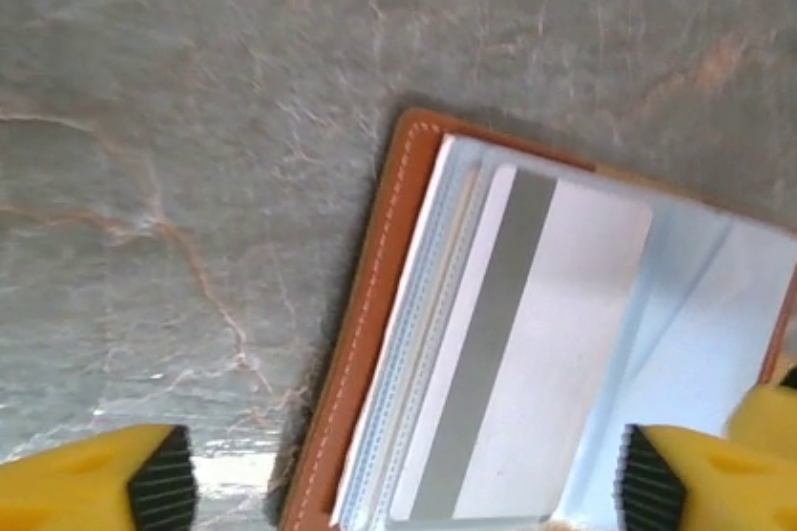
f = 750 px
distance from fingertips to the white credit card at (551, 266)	97 millimeters.
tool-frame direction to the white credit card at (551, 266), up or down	Down.
